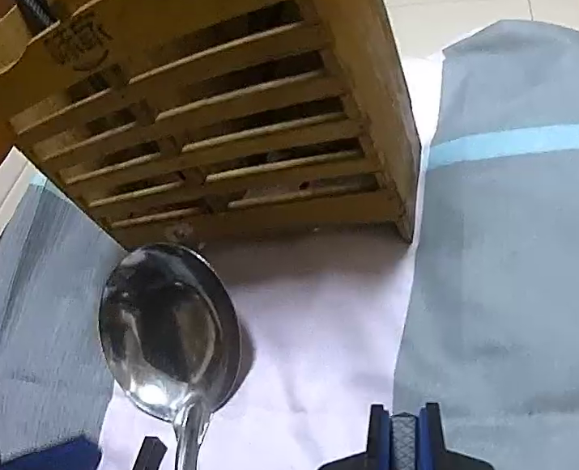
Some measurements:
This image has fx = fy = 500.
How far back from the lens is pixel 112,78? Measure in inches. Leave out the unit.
6
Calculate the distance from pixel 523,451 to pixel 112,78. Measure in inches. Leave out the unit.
6
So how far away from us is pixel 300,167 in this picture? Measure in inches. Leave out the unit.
6
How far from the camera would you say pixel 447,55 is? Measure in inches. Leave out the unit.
10
